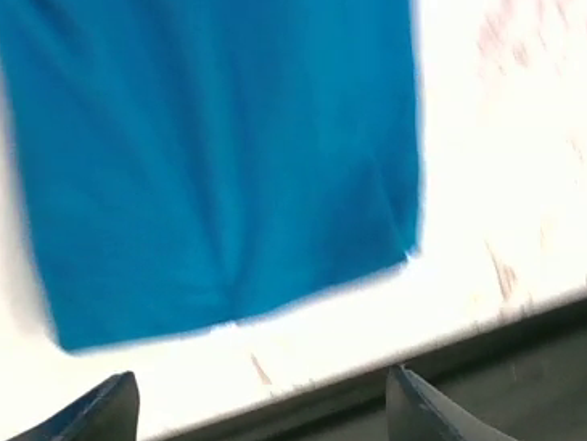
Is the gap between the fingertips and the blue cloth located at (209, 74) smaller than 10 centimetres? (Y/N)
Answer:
N
